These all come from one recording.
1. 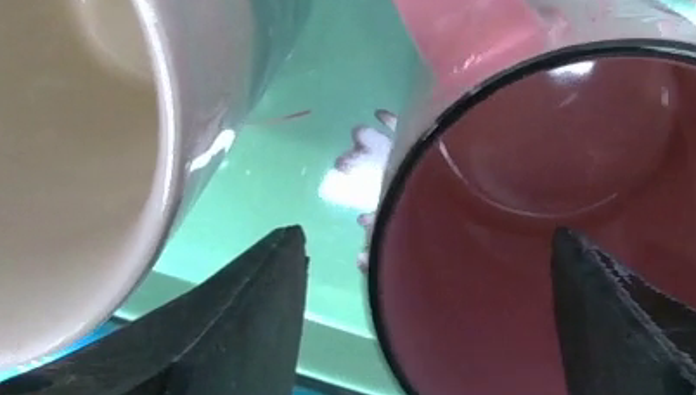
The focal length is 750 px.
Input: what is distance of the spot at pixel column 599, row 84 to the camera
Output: 210 millimeters
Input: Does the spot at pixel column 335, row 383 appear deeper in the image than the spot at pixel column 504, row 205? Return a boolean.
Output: true
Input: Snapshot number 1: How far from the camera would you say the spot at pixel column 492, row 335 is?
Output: 169 millimeters
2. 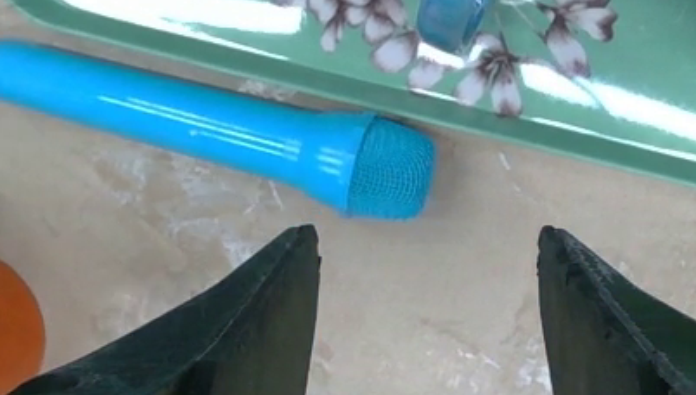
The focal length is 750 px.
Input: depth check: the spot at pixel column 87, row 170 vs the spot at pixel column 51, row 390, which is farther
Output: the spot at pixel column 87, row 170
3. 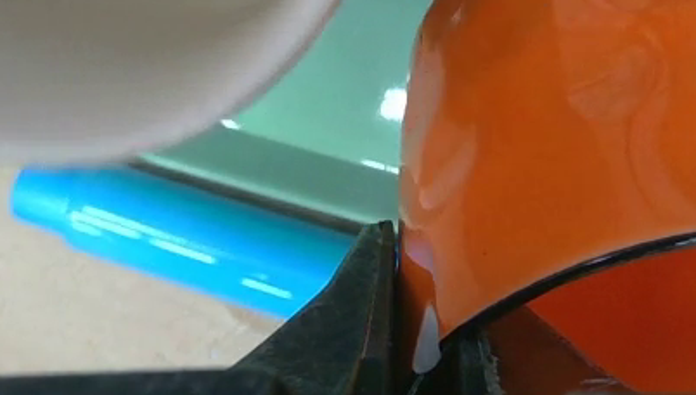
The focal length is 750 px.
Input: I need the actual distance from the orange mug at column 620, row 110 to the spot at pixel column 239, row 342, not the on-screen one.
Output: 226 millimeters
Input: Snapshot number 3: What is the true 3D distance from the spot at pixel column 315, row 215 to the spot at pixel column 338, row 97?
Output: 39 millimeters
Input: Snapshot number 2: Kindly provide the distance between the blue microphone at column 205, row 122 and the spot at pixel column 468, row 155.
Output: 124 millimeters
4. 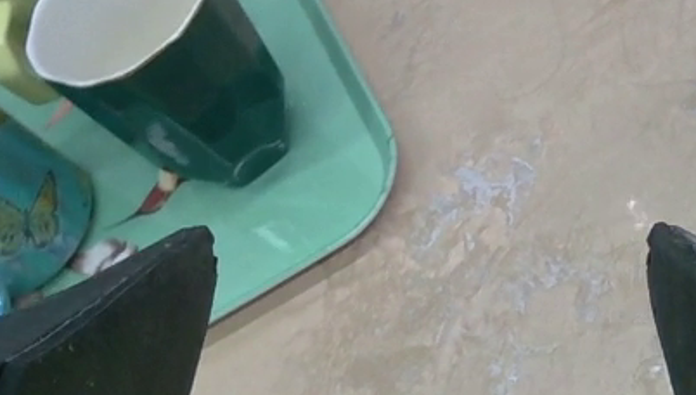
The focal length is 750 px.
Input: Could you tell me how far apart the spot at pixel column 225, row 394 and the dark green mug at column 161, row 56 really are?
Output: 154 millimeters
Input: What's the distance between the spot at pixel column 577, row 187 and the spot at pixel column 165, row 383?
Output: 244 millimeters
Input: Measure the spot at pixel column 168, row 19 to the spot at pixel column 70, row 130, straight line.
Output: 180 millimeters
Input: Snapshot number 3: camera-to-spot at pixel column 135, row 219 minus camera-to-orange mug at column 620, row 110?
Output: 149 millimeters
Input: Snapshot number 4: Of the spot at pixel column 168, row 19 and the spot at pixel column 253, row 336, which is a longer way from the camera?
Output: the spot at pixel column 253, row 336
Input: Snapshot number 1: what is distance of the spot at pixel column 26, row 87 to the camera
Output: 198 millimeters
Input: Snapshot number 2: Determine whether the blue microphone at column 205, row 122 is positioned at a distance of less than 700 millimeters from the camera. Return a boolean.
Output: true
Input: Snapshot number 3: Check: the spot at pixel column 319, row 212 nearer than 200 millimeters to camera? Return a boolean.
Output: false
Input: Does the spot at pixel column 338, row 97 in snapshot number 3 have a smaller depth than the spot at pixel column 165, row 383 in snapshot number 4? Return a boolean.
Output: false
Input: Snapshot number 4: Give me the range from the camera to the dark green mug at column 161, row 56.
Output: 295 millimeters
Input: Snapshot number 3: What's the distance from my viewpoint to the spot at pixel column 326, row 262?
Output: 241 millimeters
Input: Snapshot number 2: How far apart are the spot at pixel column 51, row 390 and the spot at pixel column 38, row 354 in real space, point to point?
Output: 363 millimeters
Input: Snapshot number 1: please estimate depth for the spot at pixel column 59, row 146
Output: 190 millimeters
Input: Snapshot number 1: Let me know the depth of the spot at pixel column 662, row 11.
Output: 199 millimeters
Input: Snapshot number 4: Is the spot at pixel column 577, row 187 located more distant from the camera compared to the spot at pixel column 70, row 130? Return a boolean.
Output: false
